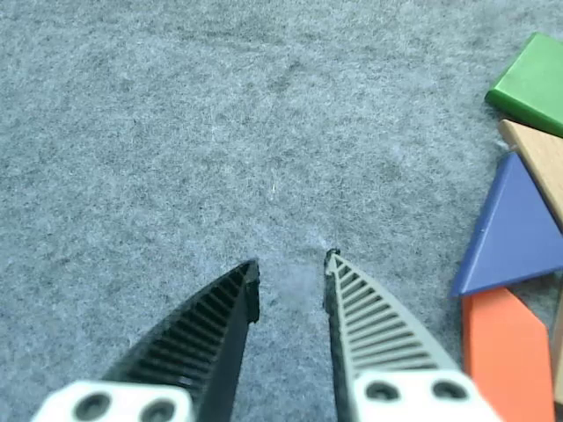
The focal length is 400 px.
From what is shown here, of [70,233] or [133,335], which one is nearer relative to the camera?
[133,335]

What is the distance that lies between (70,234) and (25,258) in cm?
2.2

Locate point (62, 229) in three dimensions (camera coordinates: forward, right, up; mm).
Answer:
(184, -101, -8)

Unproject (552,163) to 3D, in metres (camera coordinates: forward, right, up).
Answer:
(0.148, 0.101, 0.018)

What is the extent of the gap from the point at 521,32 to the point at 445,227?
3.79 inches

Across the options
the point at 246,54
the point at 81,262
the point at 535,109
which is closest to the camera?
the point at 535,109

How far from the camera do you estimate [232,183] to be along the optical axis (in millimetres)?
178

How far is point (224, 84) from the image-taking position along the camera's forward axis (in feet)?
0.641

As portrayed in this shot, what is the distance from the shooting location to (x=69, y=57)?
22.1 cm

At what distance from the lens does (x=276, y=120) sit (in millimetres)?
183

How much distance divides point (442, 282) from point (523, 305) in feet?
0.088

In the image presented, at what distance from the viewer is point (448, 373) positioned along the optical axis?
0.075 m

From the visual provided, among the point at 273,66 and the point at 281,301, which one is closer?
the point at 281,301

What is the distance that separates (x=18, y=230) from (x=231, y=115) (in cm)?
11.4

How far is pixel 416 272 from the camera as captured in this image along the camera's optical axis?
153 mm

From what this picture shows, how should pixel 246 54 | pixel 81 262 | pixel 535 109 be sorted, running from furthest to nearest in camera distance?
pixel 246 54
pixel 81 262
pixel 535 109

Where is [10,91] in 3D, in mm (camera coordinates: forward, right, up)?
(222, -151, 67)

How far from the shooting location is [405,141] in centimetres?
16.8

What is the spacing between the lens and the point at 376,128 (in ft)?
0.563

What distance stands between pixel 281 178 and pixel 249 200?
1.7 centimetres

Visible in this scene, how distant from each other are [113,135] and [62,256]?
0.206 feet

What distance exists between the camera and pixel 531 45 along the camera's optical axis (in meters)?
0.163

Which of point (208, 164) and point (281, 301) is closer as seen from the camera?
point (281, 301)
